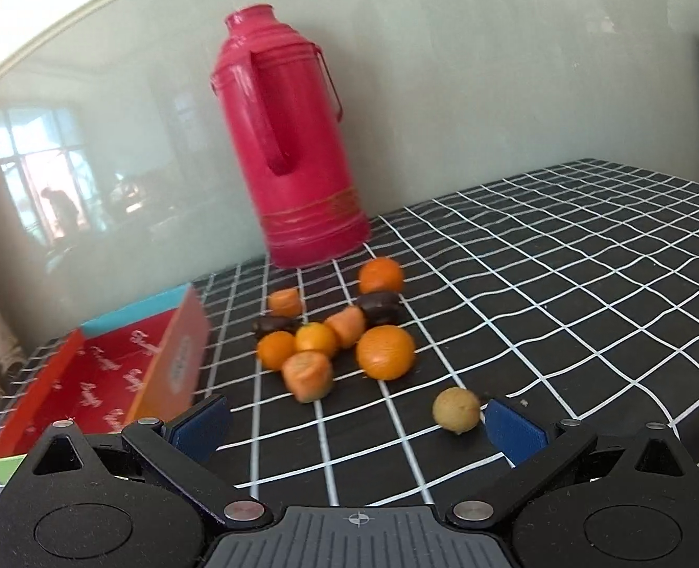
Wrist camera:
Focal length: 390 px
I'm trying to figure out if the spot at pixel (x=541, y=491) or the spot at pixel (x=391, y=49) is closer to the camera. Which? spot at pixel (x=541, y=491)
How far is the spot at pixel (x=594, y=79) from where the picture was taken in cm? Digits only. 61.0
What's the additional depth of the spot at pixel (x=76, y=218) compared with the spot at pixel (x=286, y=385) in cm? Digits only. 26.4
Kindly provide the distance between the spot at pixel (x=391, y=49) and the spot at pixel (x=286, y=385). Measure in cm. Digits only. 54.2
